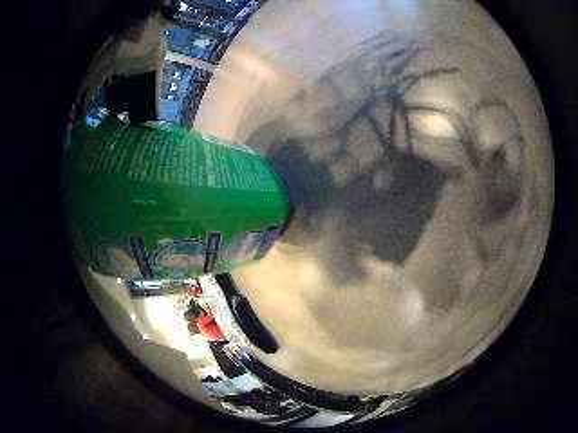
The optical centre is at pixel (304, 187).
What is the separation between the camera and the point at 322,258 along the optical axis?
0.242ft

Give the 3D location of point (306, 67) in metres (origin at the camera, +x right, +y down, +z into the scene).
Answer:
(-0.002, -0.089, 0.088)

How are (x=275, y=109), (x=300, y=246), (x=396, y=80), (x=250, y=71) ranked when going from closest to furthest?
1. (x=396, y=80)
2. (x=300, y=246)
3. (x=275, y=109)
4. (x=250, y=71)

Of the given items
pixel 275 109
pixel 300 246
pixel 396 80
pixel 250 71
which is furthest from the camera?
pixel 250 71

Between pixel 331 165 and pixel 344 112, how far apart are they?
3.1 centimetres

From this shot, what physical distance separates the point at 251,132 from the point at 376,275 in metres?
0.149

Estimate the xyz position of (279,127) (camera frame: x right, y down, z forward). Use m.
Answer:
(-0.023, -0.042, 0.101)

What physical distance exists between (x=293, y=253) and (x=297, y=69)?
0.473 feet

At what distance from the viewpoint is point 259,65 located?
133mm

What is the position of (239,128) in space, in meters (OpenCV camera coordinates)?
(-0.082, -0.061, 0.143)

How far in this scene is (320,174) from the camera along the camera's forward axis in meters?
0.078

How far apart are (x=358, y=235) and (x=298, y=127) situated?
0.248 feet

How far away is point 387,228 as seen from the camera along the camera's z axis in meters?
0.055

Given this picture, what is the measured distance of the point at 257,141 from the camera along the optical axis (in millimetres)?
117

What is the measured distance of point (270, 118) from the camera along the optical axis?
0.355 feet

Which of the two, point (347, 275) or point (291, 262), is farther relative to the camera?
point (291, 262)

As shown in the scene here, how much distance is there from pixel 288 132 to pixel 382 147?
2.51 inches

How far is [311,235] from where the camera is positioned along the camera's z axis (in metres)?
0.079

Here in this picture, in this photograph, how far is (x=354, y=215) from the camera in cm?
6.5

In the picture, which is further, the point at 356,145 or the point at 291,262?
the point at 291,262

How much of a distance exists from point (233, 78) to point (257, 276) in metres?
0.300

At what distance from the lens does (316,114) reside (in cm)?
8.1
